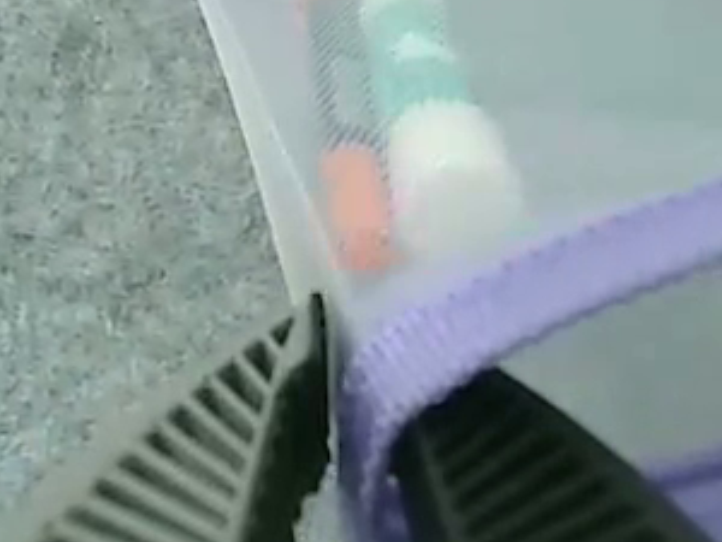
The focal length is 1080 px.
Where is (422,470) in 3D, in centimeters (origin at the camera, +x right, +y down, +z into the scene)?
(0.6, 1.9, 10.6)

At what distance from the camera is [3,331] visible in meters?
0.281

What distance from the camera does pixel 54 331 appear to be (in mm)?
281

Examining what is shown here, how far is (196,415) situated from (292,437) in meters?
0.010

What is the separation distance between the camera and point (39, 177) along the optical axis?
28.3 centimetres

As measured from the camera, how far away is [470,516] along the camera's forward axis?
99 mm

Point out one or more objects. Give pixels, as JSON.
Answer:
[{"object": "pouch", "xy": [665, 83]}]

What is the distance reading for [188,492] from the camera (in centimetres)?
10.1

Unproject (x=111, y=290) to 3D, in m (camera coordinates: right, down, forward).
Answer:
(-0.063, 0.005, 0.282)

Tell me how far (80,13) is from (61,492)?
8.23 inches

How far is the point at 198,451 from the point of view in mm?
106

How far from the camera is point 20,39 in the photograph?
0.931ft

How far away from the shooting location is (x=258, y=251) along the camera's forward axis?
28.4 cm
